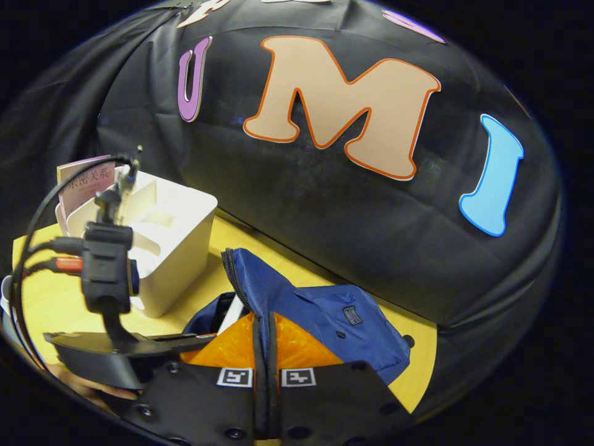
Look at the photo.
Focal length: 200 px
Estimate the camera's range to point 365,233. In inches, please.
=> Approx. 17.3 in
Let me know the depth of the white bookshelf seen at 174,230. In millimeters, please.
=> Approx. 308 mm
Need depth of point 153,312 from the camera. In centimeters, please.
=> Approx. 23.9 cm
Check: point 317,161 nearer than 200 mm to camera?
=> No
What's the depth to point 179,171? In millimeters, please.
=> Approx. 538 mm
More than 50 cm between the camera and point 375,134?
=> No
